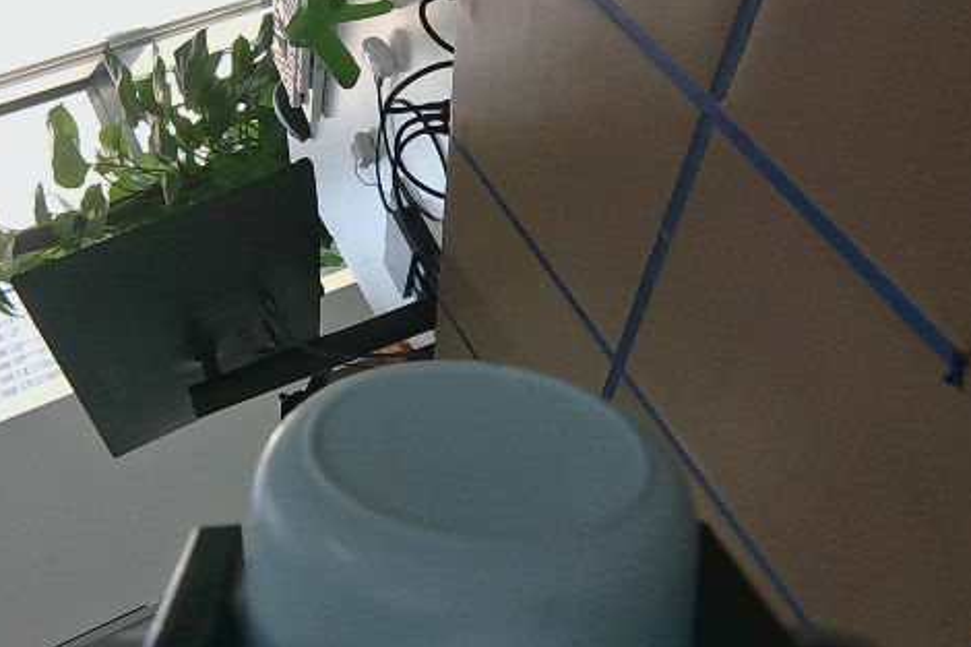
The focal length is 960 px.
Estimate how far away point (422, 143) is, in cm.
103.1
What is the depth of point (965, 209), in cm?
34.4
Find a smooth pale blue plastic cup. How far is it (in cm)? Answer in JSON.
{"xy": [472, 540], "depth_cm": 10.4}
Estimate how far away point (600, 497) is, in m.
0.11
